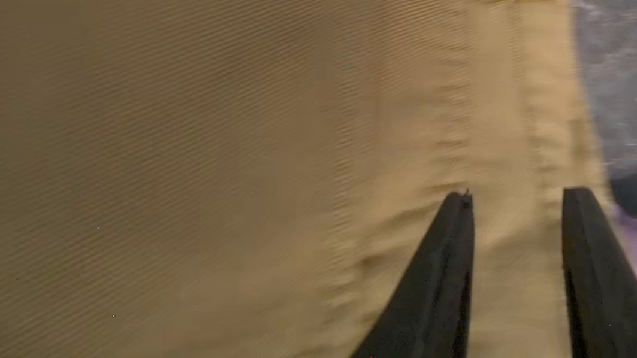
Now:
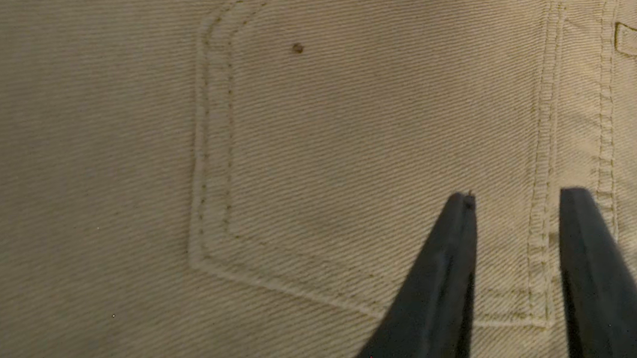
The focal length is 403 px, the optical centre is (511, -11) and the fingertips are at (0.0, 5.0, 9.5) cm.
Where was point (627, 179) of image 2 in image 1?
[489, 157]
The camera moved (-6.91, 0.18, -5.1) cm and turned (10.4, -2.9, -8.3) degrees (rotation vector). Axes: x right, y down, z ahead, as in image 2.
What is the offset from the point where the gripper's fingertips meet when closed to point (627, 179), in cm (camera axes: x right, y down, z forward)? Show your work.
Same point in image 1: (489, 157)
Lens distortion: small
With the camera's turn undone = (489, 157) rotated by (-10.4, 2.9, 8.3) degrees = (476, 246)
Disparity in x = 476 - 627 = -151 px
Pixels from centre = 476 - 511 = -35 px
Depth = (focal length * move right - pixels from centre * move ahead) / disparity = (403 * (-6.91) - (-35) * (-5.1)) / (-151) = (-2784.73 - 178.5) / (-151) = -2963.23 / (-151) = 19.6 cm
Right of the camera: about 5.7 cm
Down from the camera: about 8.7 cm
From the fingertips = (right, down, depth) - fingertips = (5.7, 8.7, 19.6) - (0.0, 5.0, 9.5) = (5.7, 3.7, 10.1) cm
If I closed now, would that point be between the fingertips? no
